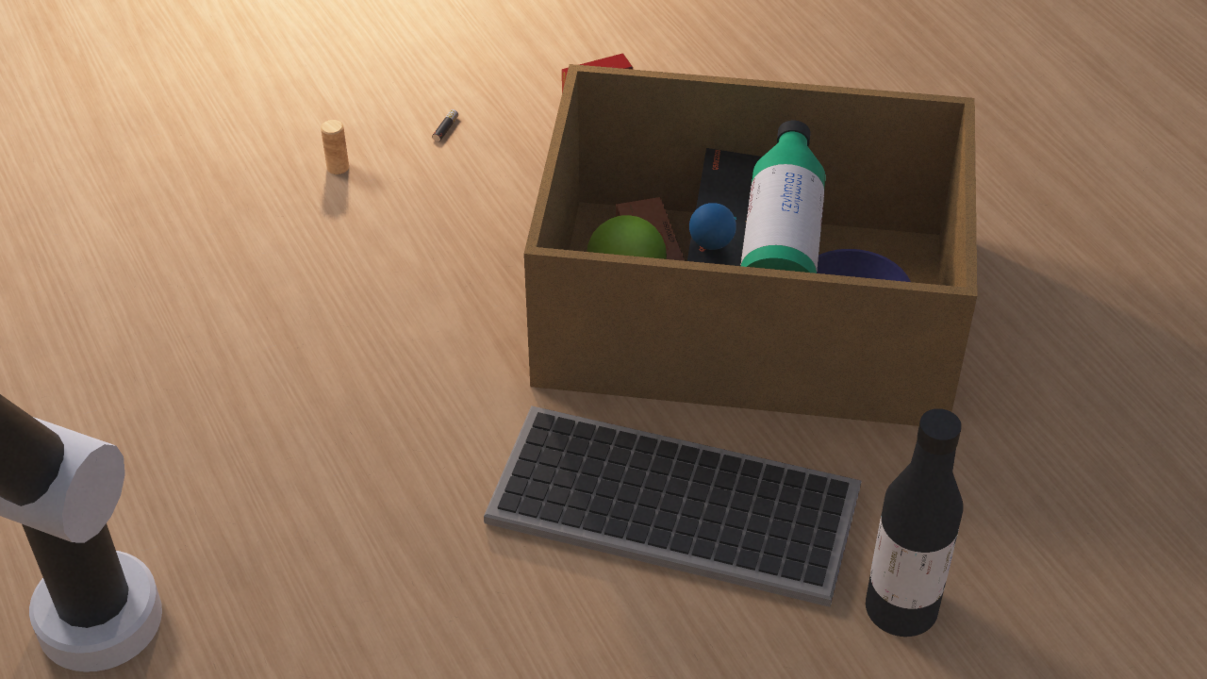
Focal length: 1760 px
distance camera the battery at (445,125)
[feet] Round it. 6
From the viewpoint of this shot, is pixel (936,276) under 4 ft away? No.
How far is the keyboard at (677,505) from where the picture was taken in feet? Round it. 5
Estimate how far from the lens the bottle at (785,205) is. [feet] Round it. 5
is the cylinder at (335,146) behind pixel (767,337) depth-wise Yes.
